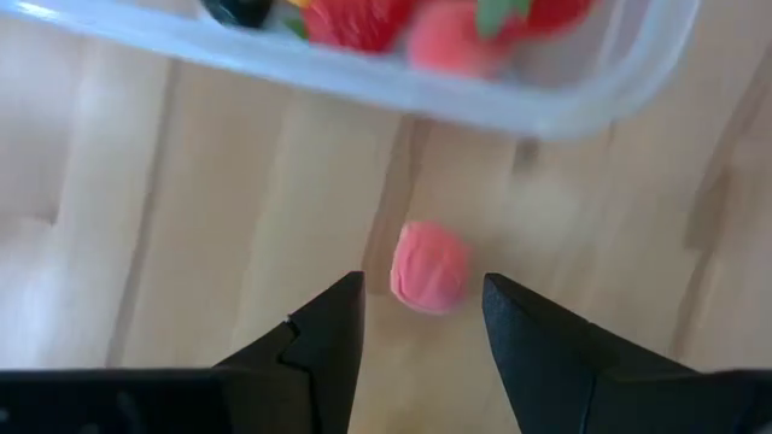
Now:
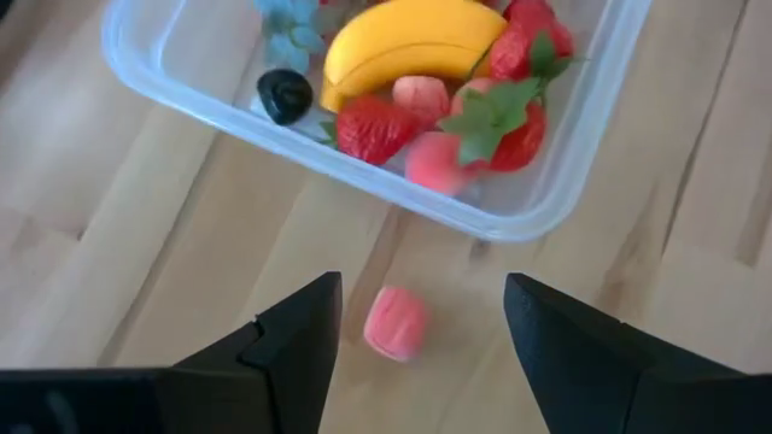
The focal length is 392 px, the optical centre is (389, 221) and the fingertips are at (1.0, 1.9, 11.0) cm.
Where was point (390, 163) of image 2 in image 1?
[386, 57]
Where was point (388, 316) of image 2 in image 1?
[417, 264]
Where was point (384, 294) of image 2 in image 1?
[408, 237]
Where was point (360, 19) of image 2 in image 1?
out of view
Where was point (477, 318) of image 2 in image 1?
[532, 246]
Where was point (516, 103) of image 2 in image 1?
out of view
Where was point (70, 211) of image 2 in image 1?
[37, 189]
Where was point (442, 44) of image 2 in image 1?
out of view
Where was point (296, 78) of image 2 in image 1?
out of view
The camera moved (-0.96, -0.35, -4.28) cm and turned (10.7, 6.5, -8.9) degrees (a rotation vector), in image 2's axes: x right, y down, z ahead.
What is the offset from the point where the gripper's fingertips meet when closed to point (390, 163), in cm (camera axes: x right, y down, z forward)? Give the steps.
Match in image 1: (386, 57)
Lens distortion: small
With the camera's turn undone = (386, 57) rotated by (-10.7, -6.5, 8.9) degrees = (361, 135)
Parallax in x = 361 - 390 = -29 px
Pixels from centre = 361 - 389 = -28 px
Depth = (focal length * move right - pixels from centre * move ahead) / parallax = (392 * (-0.96) - (-28) * (-4.28)) / (-29) = (-376.32 - 119.84) / (-29) = -496.16 / (-29) = 17.1 cm
Right of the camera = (x - centre x) * depth / focal length = (390 - 389) * 17.1 / 392 = 0.0 cm
Down from the camera = (y - centre y) * depth / focal length = (163 - 221) * 17.1 / 392 = -2.5 cm
From the fingertips = (right, down, depth) - fingertips = (0.0, -2.5, 17.1) - (1.0, 1.9, 11.0) = (-1.0, -4.4, 6.1) cm
Is that point where the fingertips would close? no
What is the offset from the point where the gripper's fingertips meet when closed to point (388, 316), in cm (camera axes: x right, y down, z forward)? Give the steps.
Match in image 1: (417, 264)
Lens distortion: small
With the camera's turn undone = (417, 264) rotated by (-10.7, -6.5, 8.9) degrees = (360, 341)
Parallax in x = 360 - 388 = -28 px
Pixels from centre = 360 - 389 = -29 px
Depth = (focal length * move right - pixels from centre * move ahead) / parallax = (392 * (-0.96) - (-29) * (-4.28)) / (-28) = (-376.32 - 124.12) / (-28) = -500.44 / (-28) = 17.9 cm
Right of the camera = (x - centre x) * depth / focal length = (388 - 389) * 17.9 / 392 = 0.0 cm
Down from the camera = (y - centre y) * depth / focal length = (316 - 221) * 17.9 / 392 = 4.3 cm
From the fingertips = (right, down, depth) - fingertips = (0.0, 4.3, 17.9) - (1.0, 1.9, 11.0) = (-1.0, 2.4, 6.9) cm
Is that point where the fingertips would close? no
